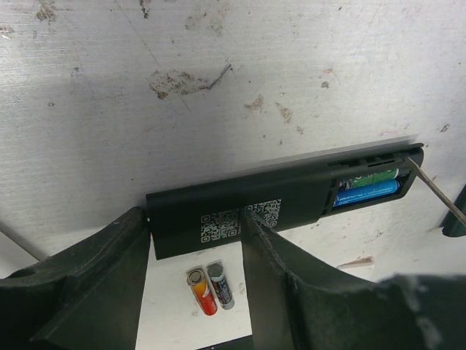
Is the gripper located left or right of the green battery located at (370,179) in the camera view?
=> left
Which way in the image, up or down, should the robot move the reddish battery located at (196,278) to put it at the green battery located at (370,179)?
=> up
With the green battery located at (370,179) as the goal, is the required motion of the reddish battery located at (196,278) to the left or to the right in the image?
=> right
